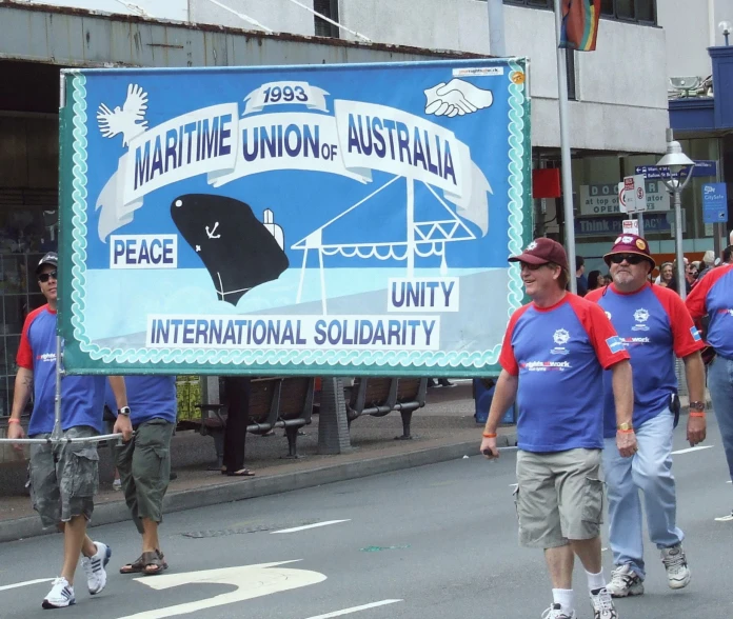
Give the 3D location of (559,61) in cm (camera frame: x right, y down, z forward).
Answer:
(272, -349, 2045)

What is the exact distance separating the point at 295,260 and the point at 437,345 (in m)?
0.95

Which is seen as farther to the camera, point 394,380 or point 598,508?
point 394,380

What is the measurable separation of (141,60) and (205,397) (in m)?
5.74

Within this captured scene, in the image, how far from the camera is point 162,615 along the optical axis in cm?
781

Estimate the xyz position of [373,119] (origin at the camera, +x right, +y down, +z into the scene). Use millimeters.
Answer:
(37, -1038, 7930)

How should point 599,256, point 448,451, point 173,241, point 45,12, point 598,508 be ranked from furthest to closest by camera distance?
point 599,256 → point 448,451 → point 45,12 → point 173,241 → point 598,508

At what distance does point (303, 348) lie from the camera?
26.3ft

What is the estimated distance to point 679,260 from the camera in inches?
864

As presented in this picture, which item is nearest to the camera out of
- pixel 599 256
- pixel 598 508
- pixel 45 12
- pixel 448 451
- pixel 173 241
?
pixel 598 508

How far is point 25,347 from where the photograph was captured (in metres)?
8.82

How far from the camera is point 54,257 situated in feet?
29.1

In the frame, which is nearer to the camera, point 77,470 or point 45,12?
point 77,470

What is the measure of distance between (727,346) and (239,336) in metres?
3.31

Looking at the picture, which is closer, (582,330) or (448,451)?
(582,330)

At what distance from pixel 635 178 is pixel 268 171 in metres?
14.1

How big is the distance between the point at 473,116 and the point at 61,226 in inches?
99.4

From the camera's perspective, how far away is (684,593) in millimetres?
7898

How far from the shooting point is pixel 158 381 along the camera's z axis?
30.7 feet

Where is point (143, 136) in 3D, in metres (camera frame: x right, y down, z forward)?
(-1.28, -1.00, 8.38)

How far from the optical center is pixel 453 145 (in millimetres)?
7781

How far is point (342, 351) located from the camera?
312 inches

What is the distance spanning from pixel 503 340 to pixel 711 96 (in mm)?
26438
